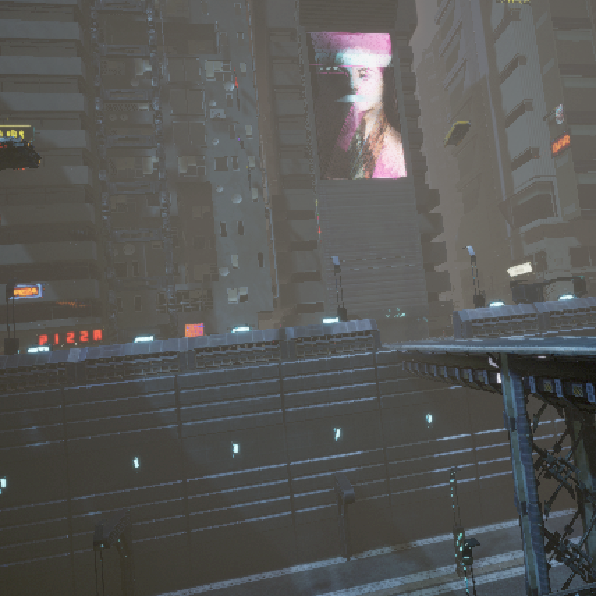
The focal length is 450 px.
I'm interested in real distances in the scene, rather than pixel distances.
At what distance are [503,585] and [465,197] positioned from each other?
6128 centimetres

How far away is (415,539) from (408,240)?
24.7 meters

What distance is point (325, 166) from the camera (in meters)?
60.5

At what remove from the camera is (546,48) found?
51.5 m

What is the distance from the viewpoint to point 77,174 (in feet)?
123

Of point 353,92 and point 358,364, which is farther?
point 353,92

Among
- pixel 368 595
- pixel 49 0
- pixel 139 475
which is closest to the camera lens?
pixel 368 595

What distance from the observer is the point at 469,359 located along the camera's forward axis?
1773 centimetres

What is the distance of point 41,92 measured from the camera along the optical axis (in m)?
38.4

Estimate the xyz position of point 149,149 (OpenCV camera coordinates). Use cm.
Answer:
(-1275, -1303, 4121)

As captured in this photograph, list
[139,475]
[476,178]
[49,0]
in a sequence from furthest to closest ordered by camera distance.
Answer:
[476,178] > [49,0] > [139,475]

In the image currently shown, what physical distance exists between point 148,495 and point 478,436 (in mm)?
20289

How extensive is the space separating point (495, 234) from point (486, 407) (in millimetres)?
40338

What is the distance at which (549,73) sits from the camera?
5132 centimetres

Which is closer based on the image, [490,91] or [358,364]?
[358,364]

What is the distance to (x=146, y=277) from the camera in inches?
1503

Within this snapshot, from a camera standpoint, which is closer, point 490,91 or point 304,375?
point 304,375

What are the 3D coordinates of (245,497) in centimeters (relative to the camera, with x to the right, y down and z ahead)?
(-292, 1170, 2662)

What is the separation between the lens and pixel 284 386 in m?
27.4

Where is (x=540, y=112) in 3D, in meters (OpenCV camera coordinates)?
(30.35, -23.23, 52.34)

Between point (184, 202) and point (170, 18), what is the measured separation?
16.4 metres

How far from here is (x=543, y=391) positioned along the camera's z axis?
13.5m

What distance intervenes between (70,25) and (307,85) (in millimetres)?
19402
